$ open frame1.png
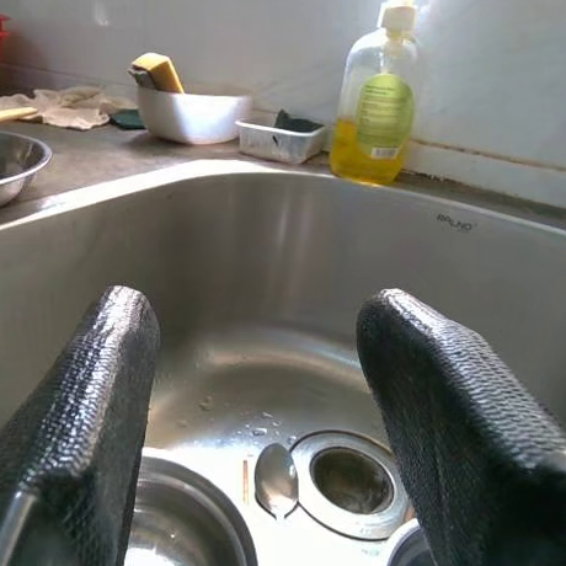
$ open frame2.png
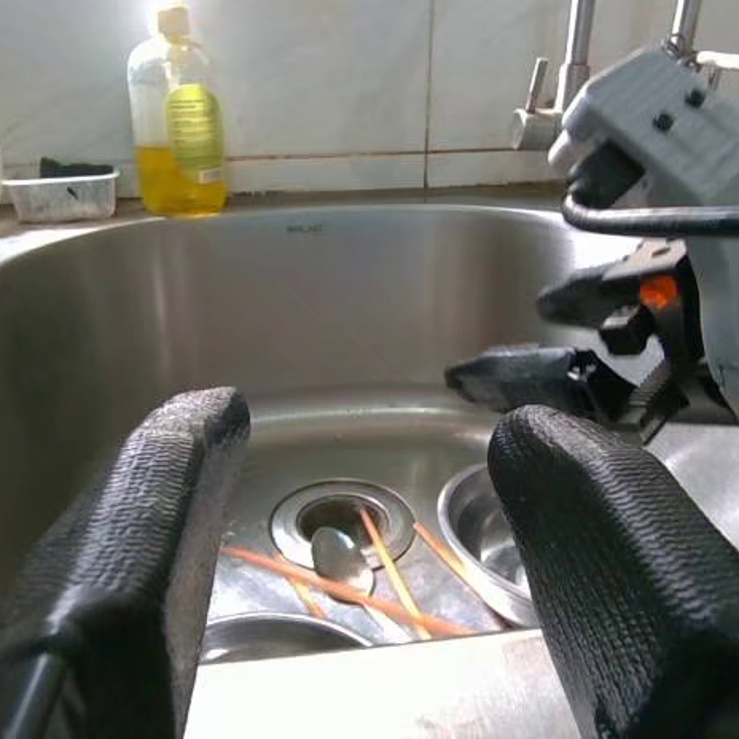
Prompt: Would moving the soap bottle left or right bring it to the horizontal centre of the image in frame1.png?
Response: left

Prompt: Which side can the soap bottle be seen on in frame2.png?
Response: left

